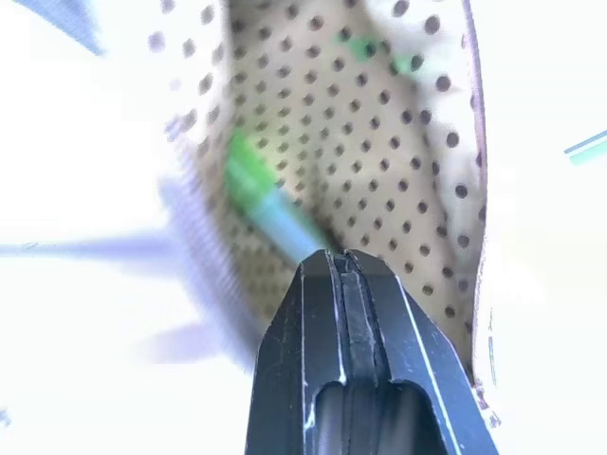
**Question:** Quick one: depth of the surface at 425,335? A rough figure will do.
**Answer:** 6 cm

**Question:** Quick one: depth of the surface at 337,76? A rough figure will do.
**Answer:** 10 cm

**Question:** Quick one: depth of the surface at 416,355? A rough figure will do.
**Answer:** 6 cm

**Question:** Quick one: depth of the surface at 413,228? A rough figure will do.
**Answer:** 10 cm

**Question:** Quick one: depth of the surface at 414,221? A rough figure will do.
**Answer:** 10 cm

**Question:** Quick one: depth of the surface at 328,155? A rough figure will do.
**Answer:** 11 cm

